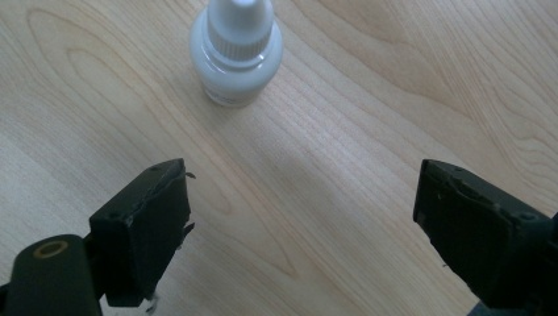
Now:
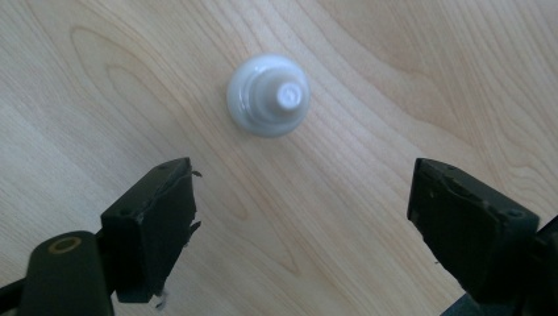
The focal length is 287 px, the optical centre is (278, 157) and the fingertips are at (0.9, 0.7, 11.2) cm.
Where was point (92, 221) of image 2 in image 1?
[52, 225]
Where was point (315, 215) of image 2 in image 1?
[308, 204]
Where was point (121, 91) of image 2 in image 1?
[84, 75]
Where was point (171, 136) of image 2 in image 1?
[141, 122]
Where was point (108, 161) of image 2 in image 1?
[71, 154]
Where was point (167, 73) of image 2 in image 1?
[134, 54]
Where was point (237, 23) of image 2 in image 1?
out of view
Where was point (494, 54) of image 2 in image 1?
[478, 21]
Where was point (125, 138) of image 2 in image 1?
[90, 127]
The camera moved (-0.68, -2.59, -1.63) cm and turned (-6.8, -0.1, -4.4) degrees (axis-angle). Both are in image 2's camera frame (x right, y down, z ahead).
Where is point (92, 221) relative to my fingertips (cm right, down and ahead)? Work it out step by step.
Match in image 1: (52, 225)
Lens distortion: small
Without the rotation = (52, 225) rotated by (6.8, 0.1, 4.4) degrees = (53, 173)
Shift in y = 173 - 221 = -48 px
Pixels from centre = 173 - 157 = 16 px
Depth = (focal length * move down - pixels from centre * move ahead) / shift = (287 * (-2.59) - 16 * (-1.63)) / (-48) = (-743.33 - (-26.08)) / (-48) = -717.25 / (-48) = 14.9 cm
Right of the camera = (x - centre x) * depth / focal length = (92 - 278) * 14.9 / 287 = -9.7 cm
Down from the camera = (y - centre y) * depth / focal length = (221 - 157) * 14.9 / 287 = 3.3 cm
Offset = (right, down, depth) - fingertips = (-9.7, 3.3, 14.9) - (0.9, 0.7, 11.2) = (-10.6, 2.6, 3.7) cm
Would closing now pinch that exact spot? no
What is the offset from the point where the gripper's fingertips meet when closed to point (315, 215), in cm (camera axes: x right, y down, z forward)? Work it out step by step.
Match in image 1: (308, 204)
Lens distortion: small
Without the rotation = (308, 204) rotated by (6.8, 0.1, 4.4) degrees = (306, 172)
Shift in y = 172 - 215 = -43 px
Pixels from centre = 172 - 157 = 15 px
Depth = (focal length * move down - pixels from centre * move ahead) / shift = (287 * (-2.59) - 15 * (-1.63)) / (-43) = (-743.33 - (-24.45)) / (-43) = -718.88 / (-43) = 16.7 cm
Right of the camera = (x - centre x) * depth / focal length = (315 - 278) * 16.7 / 287 = 2.2 cm
Down from the camera = (y - centre y) * depth / focal length = (215 - 157) * 16.7 / 287 = 3.4 cm
Offset = (right, down, depth) - fingertips = (2.2, 3.4, 16.7) - (0.9, 0.7, 11.2) = (1.3, 2.7, 5.5) cm
Would closing now pinch that exact spot? no
